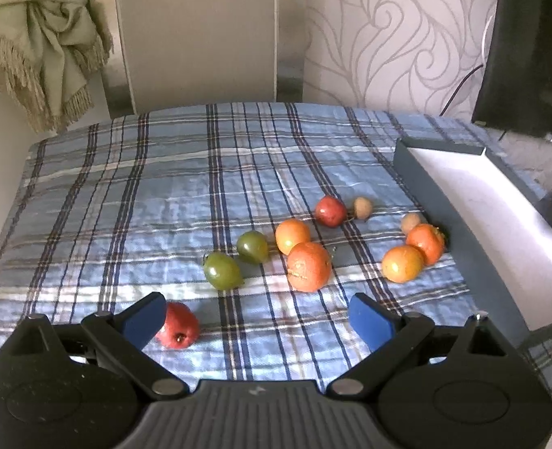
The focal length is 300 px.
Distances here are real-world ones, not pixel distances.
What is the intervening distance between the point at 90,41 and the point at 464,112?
0.894 m

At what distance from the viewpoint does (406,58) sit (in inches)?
22.92

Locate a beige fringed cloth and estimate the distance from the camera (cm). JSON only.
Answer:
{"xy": [35, 38], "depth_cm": 28.2}

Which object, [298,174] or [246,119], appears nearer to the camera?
[298,174]

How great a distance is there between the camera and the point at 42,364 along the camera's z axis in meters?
0.054

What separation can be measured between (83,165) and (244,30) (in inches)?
14.26

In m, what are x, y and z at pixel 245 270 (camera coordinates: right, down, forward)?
(-0.026, 0.039, 0.258)

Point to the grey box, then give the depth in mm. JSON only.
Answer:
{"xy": [427, 197], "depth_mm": 314}

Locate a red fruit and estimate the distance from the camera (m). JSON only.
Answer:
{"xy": [177, 325], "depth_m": 0.186}

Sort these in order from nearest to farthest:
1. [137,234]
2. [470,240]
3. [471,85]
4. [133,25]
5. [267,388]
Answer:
[267,388] < [470,240] < [137,234] < [133,25] < [471,85]

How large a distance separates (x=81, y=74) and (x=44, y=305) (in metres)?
0.404

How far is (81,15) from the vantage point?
0.330 metres

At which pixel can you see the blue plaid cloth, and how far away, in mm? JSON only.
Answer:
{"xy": [161, 197], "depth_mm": 329}

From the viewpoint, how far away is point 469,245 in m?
0.239

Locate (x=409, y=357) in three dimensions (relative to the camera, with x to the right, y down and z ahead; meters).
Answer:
(0.037, 0.036, 0.073)

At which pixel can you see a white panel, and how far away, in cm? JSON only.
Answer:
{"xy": [198, 35], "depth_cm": 46.1}

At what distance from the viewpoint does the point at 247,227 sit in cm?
29.7

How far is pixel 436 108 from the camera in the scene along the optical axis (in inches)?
26.60

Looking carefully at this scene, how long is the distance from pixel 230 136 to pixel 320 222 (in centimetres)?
21.1

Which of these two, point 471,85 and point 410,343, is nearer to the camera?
point 410,343

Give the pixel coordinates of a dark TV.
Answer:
[539,51]

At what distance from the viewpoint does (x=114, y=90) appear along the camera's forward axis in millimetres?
486

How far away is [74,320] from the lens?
0.205m
